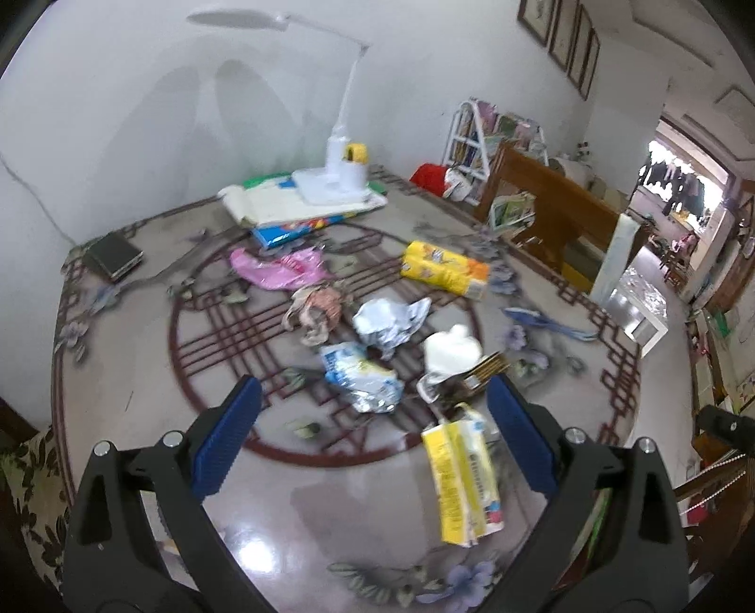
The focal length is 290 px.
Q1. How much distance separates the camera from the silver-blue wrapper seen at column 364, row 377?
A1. 10.7 inches.

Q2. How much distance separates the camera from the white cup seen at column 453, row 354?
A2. 9.9 inches.

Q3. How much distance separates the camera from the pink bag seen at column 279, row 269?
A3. 14.9 inches.

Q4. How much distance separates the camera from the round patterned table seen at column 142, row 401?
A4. 8.9 inches.

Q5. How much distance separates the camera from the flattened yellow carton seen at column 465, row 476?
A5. 8.1 inches.

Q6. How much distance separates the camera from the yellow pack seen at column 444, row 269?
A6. 16.7 inches.

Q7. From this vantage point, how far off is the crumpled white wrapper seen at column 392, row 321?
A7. 12.2 inches.

